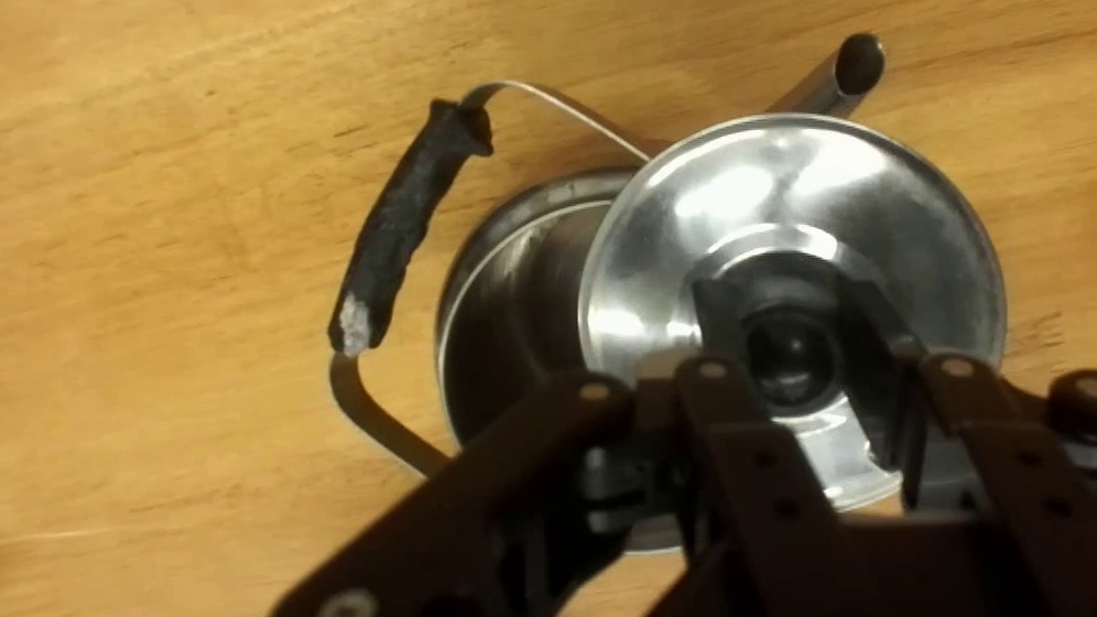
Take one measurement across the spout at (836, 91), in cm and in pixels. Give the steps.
Real span ≈ 1.3 cm
Opposite edges: (816, 68), (853, 109)
Span in the image = √((853 - 816)² + (109 - 68)²) = 55 px
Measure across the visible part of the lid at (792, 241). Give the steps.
Real span ≈ 8.7 cm
Opposite edges: (589, 251), (986, 233)
Span in the image = √((986 - 589)² + (251 - 233)²) = 397 px
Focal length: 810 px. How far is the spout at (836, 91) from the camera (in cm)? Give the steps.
Distance from the camera = focal length × real span / span in the image = 810 × 1.3 / 55 = 19.1 cm
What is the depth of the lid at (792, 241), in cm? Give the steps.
Distance from the camera = focal length × real span / span in the image = 810 × 8.7 / 397 = 17.8 cm
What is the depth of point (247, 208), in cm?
27.8
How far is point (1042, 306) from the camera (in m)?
0.27
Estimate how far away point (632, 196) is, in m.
0.18
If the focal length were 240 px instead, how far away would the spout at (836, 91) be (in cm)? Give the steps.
Distance from the camera = focal length × real span / span in the image = 240 × 1.3 / 55 = 5.7 cm
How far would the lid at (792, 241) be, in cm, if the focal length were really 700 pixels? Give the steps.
Distance from the camera = focal length × real span / span in the image = 700 × 8.7 / 397 = 15.3 cm
